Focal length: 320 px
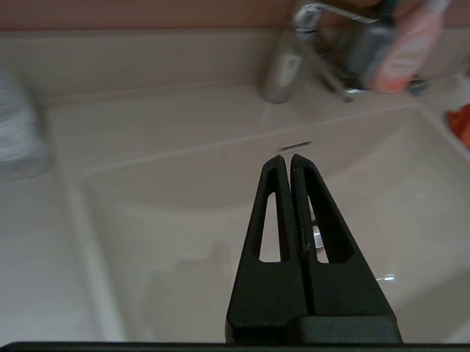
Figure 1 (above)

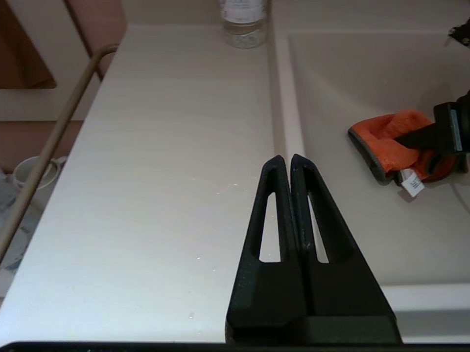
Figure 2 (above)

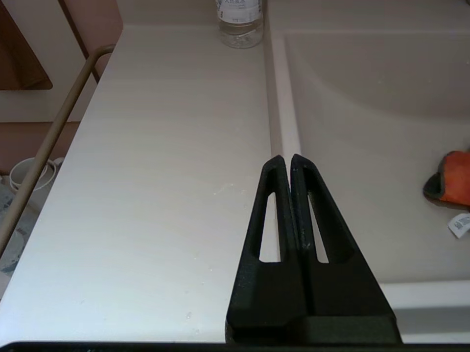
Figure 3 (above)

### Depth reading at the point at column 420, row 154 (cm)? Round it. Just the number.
41

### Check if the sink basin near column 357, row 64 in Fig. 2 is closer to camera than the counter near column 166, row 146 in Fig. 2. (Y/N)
N.

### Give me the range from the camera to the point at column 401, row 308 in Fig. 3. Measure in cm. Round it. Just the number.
19

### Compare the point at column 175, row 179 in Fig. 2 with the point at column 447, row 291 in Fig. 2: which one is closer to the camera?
point at column 447, row 291 in Fig. 2

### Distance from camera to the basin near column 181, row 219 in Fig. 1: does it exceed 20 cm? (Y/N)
Y.

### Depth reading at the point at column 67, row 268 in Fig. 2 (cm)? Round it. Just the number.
26

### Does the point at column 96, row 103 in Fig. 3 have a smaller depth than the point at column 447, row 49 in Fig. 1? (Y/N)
Y.

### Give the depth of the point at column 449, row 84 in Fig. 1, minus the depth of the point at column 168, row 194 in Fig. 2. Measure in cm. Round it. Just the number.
42

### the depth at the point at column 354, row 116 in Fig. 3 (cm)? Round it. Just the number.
44

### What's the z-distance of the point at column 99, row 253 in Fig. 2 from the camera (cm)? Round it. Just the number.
27

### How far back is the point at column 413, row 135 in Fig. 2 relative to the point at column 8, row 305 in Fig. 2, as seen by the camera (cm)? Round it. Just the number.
9

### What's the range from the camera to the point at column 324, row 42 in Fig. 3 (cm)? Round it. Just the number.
40

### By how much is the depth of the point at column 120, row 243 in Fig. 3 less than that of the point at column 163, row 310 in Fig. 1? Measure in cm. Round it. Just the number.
8

